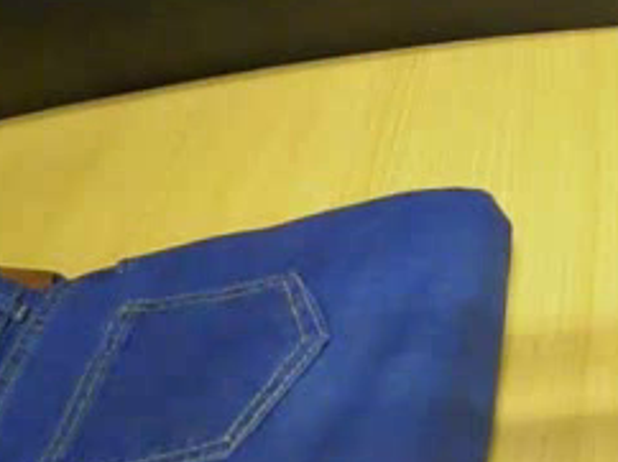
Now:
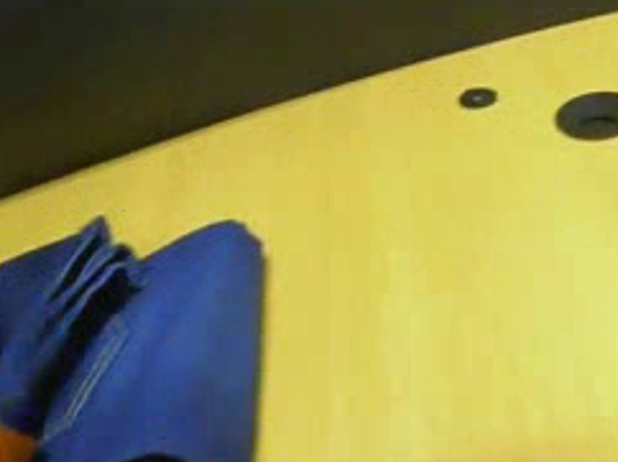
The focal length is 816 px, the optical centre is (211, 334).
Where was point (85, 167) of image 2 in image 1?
[274, 65]
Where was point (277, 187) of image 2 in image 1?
[528, 147]
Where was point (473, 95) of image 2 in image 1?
out of view
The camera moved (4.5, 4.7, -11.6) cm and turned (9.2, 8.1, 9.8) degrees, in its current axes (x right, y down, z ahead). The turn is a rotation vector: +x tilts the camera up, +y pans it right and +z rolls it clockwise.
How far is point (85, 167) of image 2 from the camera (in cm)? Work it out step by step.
Match in image 1: (274, 65)
Lens distortion: too large to triangulate
Depth by eye ≈ 66.3 cm
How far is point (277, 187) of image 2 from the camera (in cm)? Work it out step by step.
Match in image 1: (528, 147)
Lens distortion: too large to triangulate
Depth by eye ≈ 52.6 cm
